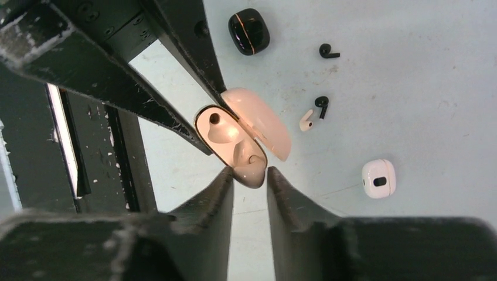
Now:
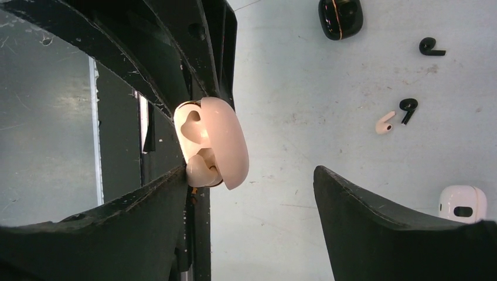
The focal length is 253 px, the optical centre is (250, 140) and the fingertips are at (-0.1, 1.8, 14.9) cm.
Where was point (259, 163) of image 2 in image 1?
[204, 180]
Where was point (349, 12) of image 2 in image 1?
[258, 30]
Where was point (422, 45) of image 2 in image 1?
[321, 50]
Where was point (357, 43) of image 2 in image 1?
[268, 55]
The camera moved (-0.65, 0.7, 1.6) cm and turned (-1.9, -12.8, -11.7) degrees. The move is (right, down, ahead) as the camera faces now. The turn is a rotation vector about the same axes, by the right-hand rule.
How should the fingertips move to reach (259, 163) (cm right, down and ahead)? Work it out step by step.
Same point in image 1: (204, 180)
Lens distortion: small
With the camera's turn undone = (204, 180) rotated by (1.9, 12.8, 11.7) degrees = (255, 167)
Shift in x = 255 - 259 = -4 px, too small to triangulate
Depth ~ 32.6 cm
Right of the camera = (x - centre x) * depth / focal length = (259 - 250) * 32.6 / 253 = 1.2 cm
Down from the camera = (y - centre y) * depth / focal length = (163 - 140) * 32.6 / 253 = 3.0 cm
Offset = (right, down, depth) - fingertips = (1.2, 3.0, 32.6) - (-0.1, 1.8, 14.9) = (1.3, 1.2, 17.7) cm
Between the fingers? no
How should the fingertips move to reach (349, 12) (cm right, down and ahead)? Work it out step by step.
Same point in image 1: (258, 30)
Lens distortion: small
With the camera's turn undone = (258, 30) rotated by (1.9, 12.8, 11.7) degrees = (341, 25)
Shift in y = 25 - 12 = 13 px
Pixels from centre = 25 - 140 = -115 px
Depth = (focal length * move down - pixels from centre * move ahead) / shift = (253 * 0.7 - (-115) * 1.6) / 13 = (177.1 - (-184)) / 13 = 361.1 / 13 = 27.8 cm
Right of the camera ~ 11.0 cm
Down from the camera ~ -14.3 cm
Offset = (right, down, depth) - fingertips = (11.0, -14.3, 27.8) - (-0.1, 1.8, 14.9) = (11.1, -16.1, 12.9) cm
Between the fingers? no
